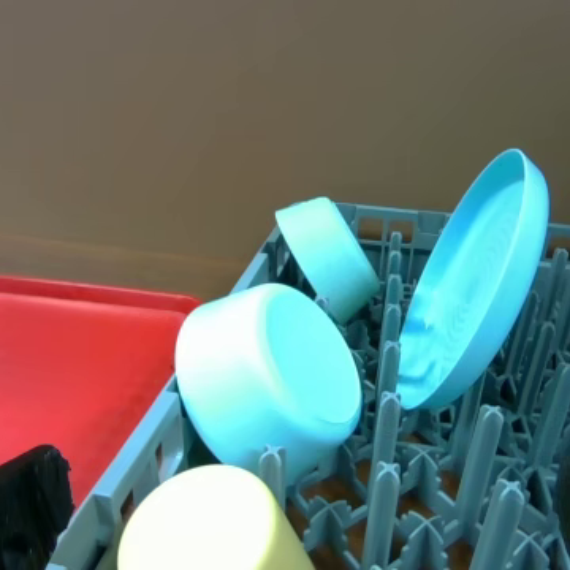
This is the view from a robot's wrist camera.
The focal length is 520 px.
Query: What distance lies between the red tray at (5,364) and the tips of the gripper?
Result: approx 42.7 centimeters
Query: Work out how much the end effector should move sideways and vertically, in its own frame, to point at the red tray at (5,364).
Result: Move the gripper 26.2 centimeters left and 17.1 centimeters down.
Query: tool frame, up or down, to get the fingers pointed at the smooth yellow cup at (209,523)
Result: You'd move down.
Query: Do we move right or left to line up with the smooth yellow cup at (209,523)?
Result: Hmm, left.
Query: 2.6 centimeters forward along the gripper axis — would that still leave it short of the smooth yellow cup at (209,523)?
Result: yes
